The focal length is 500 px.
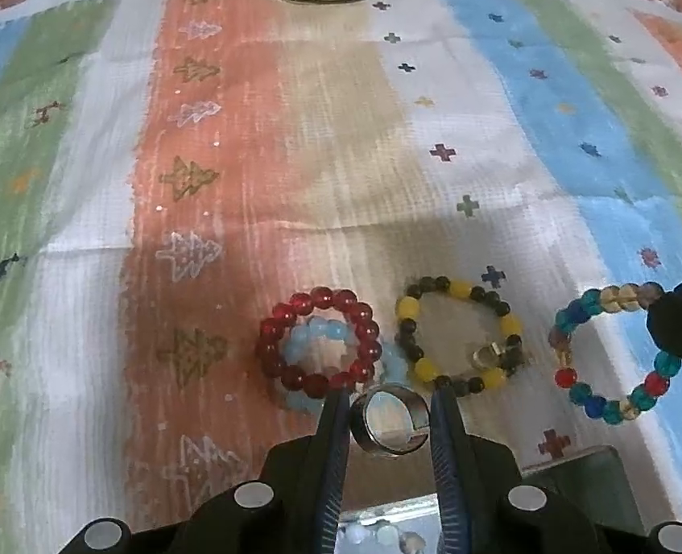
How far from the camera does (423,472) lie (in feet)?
0.79

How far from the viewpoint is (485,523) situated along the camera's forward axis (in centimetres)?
7.0

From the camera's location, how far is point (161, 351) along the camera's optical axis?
0.26 m

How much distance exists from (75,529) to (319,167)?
0.911ft

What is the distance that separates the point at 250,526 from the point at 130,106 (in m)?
0.38

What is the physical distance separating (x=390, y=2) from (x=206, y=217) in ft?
1.14

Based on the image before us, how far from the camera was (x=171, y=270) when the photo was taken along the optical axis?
289 mm

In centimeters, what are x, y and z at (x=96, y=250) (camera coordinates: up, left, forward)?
(1.7, 15.7, 29.0)

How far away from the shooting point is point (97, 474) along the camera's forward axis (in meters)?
0.22

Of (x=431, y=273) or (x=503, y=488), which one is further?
(x=431, y=273)

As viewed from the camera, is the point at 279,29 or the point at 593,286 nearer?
the point at 593,286

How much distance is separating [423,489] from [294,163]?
0.761ft

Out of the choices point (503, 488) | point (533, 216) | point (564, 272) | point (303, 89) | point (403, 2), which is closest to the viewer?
point (503, 488)

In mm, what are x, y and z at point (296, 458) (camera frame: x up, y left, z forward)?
(-36, 9, 94)

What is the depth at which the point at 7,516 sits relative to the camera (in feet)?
0.65

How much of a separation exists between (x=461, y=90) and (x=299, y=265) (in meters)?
0.23

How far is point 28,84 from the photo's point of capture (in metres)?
0.38

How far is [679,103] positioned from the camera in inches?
18.16

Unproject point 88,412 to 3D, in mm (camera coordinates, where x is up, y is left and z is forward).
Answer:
(-71, 138, 235)

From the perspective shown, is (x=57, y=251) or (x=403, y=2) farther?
(x=403, y=2)

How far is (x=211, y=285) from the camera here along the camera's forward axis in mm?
286

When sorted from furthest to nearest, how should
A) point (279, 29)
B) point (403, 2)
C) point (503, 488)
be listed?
point (403, 2)
point (279, 29)
point (503, 488)

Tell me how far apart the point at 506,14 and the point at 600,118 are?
0.648 feet
